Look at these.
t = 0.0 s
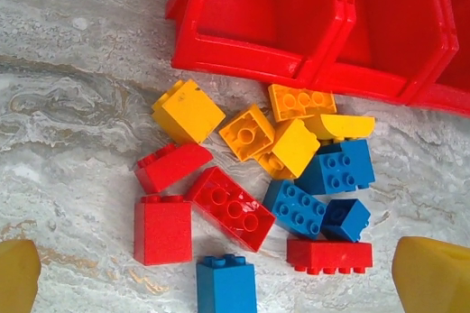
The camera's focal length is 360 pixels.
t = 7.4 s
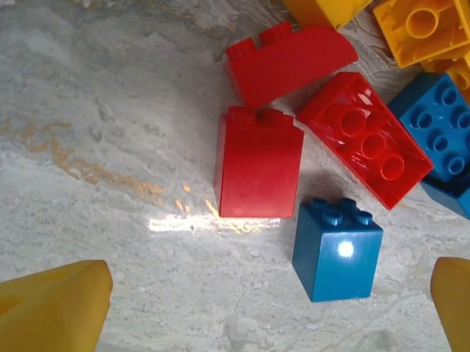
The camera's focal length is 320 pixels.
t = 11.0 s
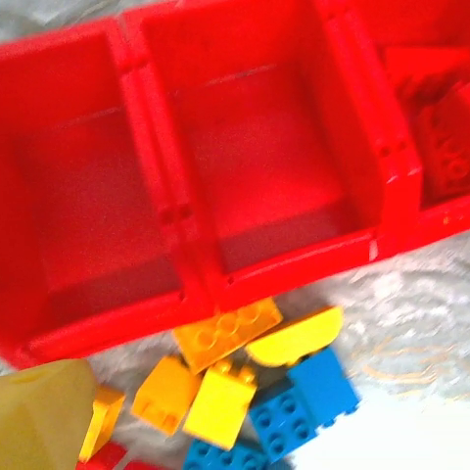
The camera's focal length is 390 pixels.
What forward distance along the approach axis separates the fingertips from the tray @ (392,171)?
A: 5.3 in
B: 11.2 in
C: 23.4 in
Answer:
A
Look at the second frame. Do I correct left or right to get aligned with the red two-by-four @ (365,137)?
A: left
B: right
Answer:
B
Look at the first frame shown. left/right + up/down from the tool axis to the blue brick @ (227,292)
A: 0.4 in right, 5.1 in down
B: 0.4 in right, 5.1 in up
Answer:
A
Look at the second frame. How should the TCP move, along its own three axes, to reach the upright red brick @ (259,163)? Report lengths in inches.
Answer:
0.2 in left, 0.6 in up, 1.8 in forward
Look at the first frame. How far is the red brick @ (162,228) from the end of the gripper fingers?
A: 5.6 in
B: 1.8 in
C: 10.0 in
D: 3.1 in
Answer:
A
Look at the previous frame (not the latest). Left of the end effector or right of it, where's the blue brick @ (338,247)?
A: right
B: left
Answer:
A
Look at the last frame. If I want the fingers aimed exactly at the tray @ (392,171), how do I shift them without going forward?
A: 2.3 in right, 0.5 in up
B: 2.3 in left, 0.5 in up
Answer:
A
